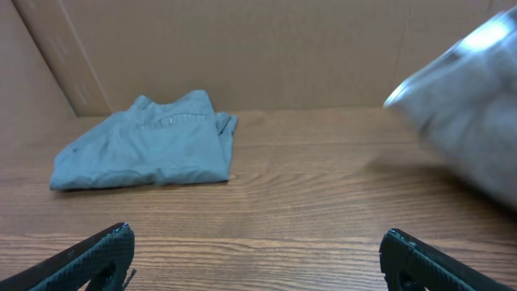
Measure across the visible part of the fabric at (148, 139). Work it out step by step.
Real span ≈ 27.7 cm
Endpoints: (71, 143), (232, 135)
Span in the image = sqrt((232 - 71)^2 + (143 - 135)^2) = 161 px
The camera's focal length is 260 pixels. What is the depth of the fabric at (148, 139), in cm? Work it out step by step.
Depth = focal length * real span / span in the image = 260 * 27.7 / 161 = 44.7 cm
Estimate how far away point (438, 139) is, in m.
0.292
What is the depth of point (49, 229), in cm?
33.6
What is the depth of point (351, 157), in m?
0.425
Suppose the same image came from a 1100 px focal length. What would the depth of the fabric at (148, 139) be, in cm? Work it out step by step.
Depth = focal length * real span / span in the image = 1100 * 27.7 / 161 = 189.3 cm
